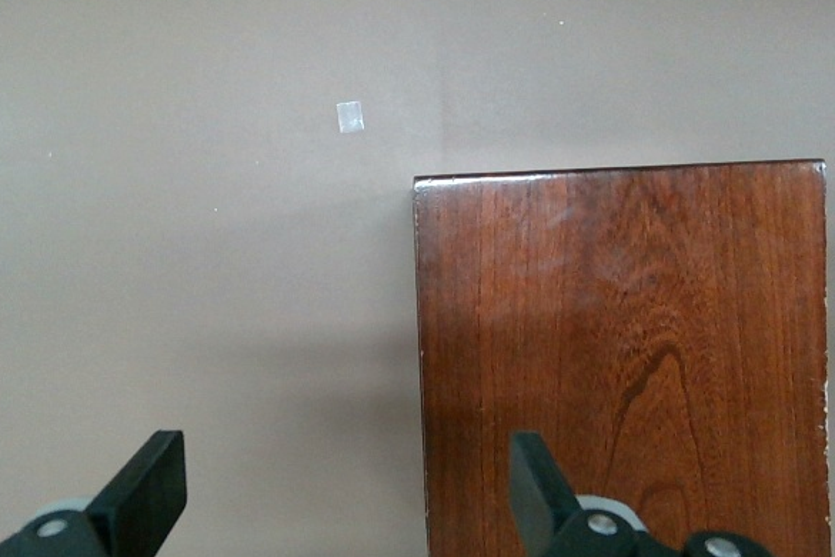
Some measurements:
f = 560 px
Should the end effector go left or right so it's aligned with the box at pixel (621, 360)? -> Right
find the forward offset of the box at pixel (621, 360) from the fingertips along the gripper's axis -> Approx. 0.180 m
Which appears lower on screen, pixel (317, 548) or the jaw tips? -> Pixel (317, 548)
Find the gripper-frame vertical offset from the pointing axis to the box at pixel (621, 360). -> Down 0.032 m
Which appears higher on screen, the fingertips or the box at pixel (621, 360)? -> The box at pixel (621, 360)
